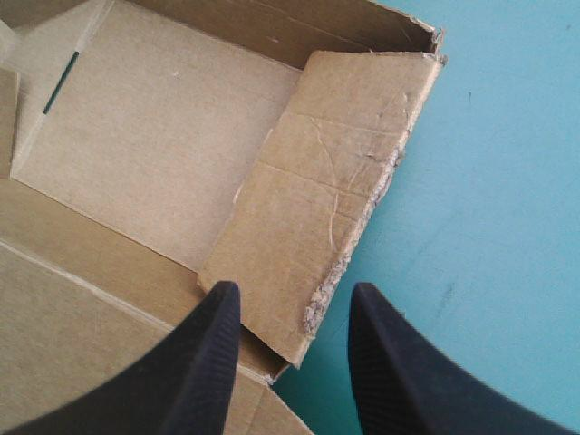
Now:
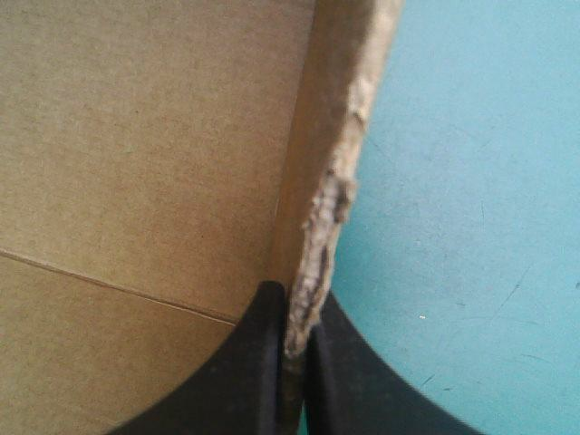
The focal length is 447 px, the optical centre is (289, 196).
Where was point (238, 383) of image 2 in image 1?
on the gripper
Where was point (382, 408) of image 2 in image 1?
on the gripper
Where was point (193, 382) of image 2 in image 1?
on the gripper
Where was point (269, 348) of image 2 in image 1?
on the gripper
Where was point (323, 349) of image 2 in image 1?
on the gripper
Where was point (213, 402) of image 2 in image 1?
on the gripper
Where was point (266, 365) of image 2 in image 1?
on the gripper
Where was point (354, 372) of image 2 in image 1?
on the gripper
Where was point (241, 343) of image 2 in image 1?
on the gripper
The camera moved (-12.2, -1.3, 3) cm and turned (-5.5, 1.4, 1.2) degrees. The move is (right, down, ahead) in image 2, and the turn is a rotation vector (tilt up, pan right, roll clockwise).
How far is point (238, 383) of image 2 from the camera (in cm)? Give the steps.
Match in image 1: it moves with the camera, so can't triangulate
Estimated depth ≈ 7.2 cm
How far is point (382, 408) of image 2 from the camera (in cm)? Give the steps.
Match in image 1: it moves with the camera, so can't triangulate
Estimated depth ≈ 6.6 cm
